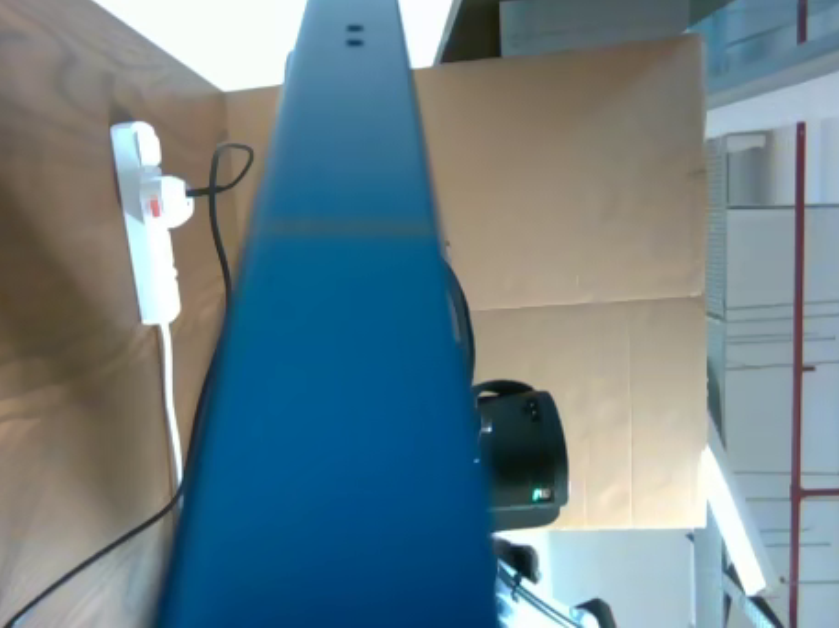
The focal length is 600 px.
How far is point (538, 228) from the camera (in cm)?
96.5
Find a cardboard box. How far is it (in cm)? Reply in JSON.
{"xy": [560, 131], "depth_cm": 93.4}
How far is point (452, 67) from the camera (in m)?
0.946
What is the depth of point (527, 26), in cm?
268.7
